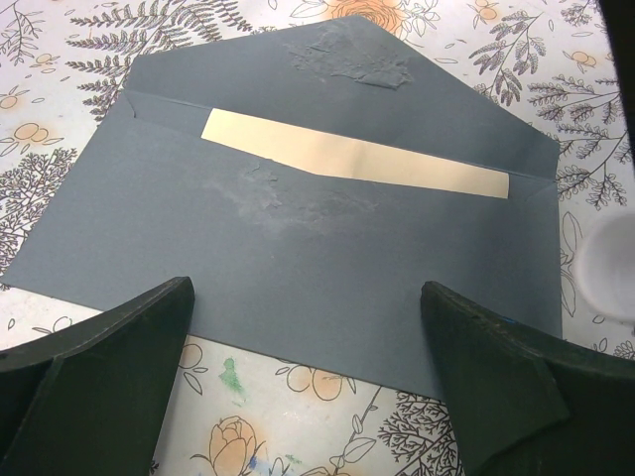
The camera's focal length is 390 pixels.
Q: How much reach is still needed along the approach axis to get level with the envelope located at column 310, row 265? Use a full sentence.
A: To be level with the envelope located at column 310, row 265, the gripper must still advance 12 mm.
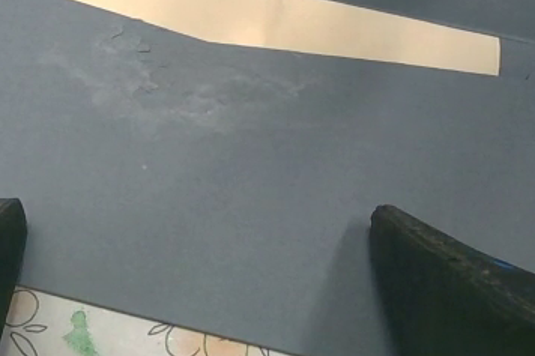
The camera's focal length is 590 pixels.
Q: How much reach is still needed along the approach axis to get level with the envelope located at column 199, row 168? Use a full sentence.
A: To be level with the envelope located at column 199, row 168, the gripper must still advance 16 mm.
